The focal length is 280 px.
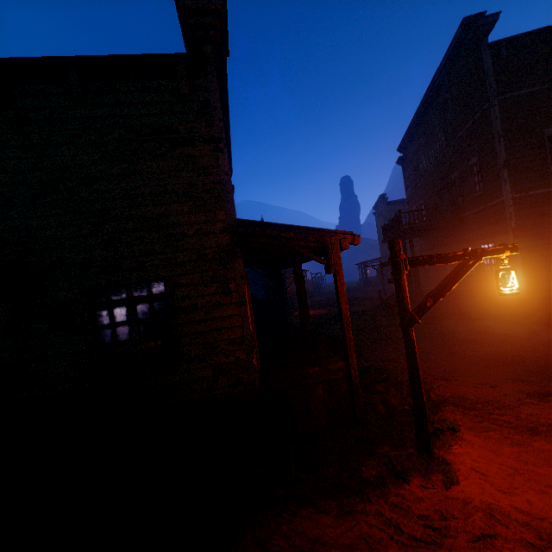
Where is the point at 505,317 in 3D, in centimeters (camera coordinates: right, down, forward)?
(983, 179, 1180)

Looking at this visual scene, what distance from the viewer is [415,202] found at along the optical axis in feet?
74.1

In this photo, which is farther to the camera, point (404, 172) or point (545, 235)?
point (404, 172)

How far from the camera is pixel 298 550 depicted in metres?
3.10

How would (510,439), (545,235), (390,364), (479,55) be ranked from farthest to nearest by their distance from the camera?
(479,55) → (545,235) → (390,364) → (510,439)

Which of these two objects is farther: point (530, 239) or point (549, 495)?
point (530, 239)

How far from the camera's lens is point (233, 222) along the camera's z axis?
508 cm

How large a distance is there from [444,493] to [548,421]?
2750 mm

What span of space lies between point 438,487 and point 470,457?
903 mm

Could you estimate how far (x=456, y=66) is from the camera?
44.2 ft

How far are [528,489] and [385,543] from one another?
2.02m

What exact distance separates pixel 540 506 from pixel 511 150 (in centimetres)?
1273

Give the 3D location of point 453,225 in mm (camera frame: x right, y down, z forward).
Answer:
(10135, -2885, 15781)

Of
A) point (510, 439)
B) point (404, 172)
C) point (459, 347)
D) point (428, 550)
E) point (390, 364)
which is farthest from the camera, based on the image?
point (404, 172)

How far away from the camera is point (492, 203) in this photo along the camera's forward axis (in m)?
12.1

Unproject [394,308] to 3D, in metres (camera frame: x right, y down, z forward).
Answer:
(7.64, 2.08, 17.78)

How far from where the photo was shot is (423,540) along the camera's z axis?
3.01 metres

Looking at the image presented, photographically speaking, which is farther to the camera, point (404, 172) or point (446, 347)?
point (404, 172)

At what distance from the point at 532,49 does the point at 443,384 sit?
44.9ft

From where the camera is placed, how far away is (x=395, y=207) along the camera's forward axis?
38.3 meters

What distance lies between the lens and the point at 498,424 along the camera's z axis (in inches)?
190

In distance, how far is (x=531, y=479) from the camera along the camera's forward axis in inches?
142

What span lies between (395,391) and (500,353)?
4.83 meters
